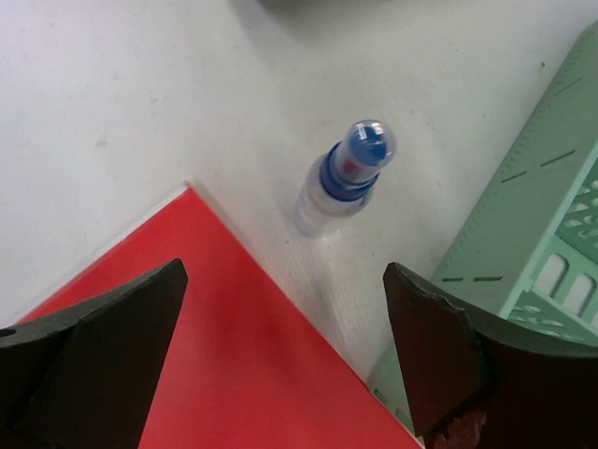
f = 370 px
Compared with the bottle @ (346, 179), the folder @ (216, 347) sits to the left in the photo.
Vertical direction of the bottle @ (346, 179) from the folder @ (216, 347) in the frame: up
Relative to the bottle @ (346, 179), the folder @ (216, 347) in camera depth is farther.
